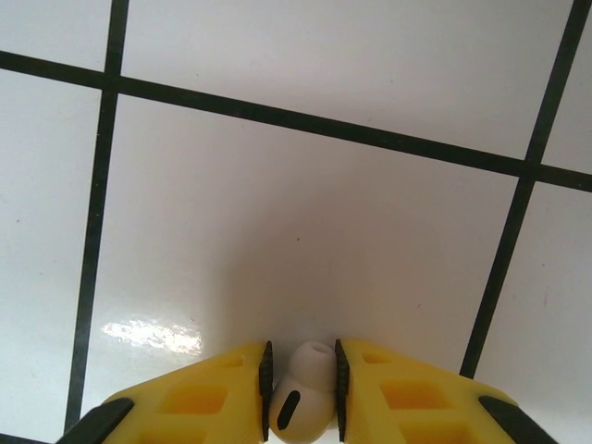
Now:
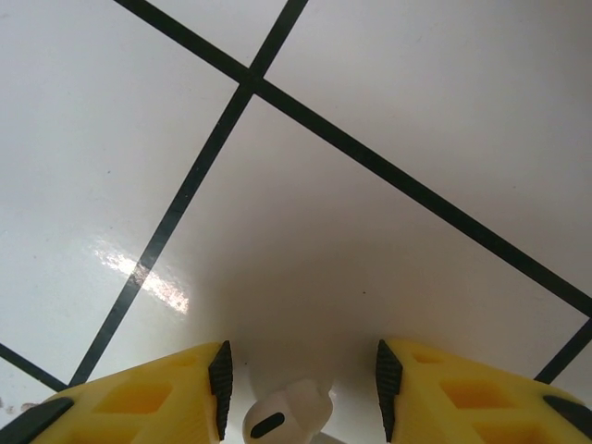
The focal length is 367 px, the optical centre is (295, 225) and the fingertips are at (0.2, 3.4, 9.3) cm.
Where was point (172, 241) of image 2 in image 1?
[102, 265]
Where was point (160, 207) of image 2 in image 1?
[78, 236]
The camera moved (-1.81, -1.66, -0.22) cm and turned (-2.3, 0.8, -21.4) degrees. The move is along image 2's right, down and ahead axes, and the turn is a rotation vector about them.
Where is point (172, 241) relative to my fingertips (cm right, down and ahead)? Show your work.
Same point in image 1: (102, 265)
Lens distortion: small
Corrected for the turn = (102, 265) rotated by (2.3, -0.8, 21.4) degrees = (97, 176)
Shift in x = 97 - 172 = -75 px
Pixels from centre = 97 - 295 = -198 px
Depth = (focal length * move right - pixels from centre * move ahead) / shift = (367 * (-1.81) - (-198) * (-0.22)) / (-75) = (-664.27 - 43.56) / (-75) = -707.83 / (-75) = 9.4 cm
Right of the camera = (x - centre x) * depth / focal length = (172 - 295) * 9.4 / 367 = -3.2 cm
Down from the camera = (y - centre y) * depth / focal length = (241 - 225) * 9.4 / 367 = 0.4 cm
Offset = (right, down, depth) - fingertips = (-3.2, 0.4, 9.4) - (0.2, 3.4, 9.3) = (-3.4, -3.0, 0.1) cm
Between the fingers? no
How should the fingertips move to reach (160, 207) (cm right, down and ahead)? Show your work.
Same point in image 1: (78, 236)
Lens distortion: small
Corrected for the turn = (78, 236) rotated by (2.3, -0.8, 21.4) degrees = (84, 140)
Shift in x = 84 - 160 = -76 px
Pixels from centre = 84 - 295 = -211 px
Depth = (focal length * move right - pixels from centre * move ahead) / shift = (367 * (-1.81) - (-211) * (-0.22)) / (-76) = (-664.27 - 46.42) / (-76) = -710.69 / (-76) = 9.4 cm
Right of the camera = (x - centre x) * depth / focal length = (160 - 295) * 9.4 / 367 = -3.5 cm
Down from the camera = (y - centre y) * depth / focal length = (207 - 225) * 9.4 / 367 = -0.5 cm
Offset = (right, down, depth) - fingertips = (-3.5, -0.5, 9.4) - (0.2, 3.4, 9.3) = (-3.7, -3.9, 0.1) cm
Between the fingers? no
